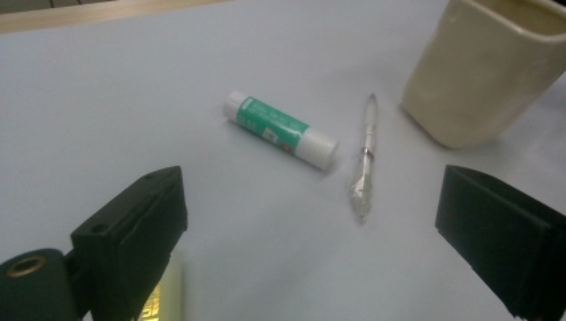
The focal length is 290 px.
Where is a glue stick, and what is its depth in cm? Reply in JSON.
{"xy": [280, 129], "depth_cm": 22.1}
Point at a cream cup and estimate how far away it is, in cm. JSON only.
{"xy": [481, 66], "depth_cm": 20.4}
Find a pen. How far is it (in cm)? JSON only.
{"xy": [363, 157], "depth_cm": 23.2}
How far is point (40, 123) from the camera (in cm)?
22.2
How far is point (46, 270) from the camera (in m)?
0.056
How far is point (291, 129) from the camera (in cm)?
21.9
